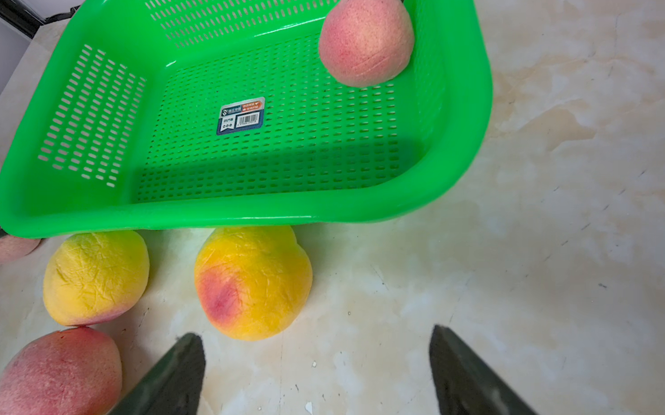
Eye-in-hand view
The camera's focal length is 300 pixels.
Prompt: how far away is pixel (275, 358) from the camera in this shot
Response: around 234mm

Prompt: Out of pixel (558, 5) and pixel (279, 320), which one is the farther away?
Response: pixel (558, 5)

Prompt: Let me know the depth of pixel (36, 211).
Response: around 247mm

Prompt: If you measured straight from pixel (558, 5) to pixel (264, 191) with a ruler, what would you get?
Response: around 285mm

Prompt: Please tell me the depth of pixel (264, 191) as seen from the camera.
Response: around 276mm

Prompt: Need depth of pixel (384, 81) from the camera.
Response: around 251mm

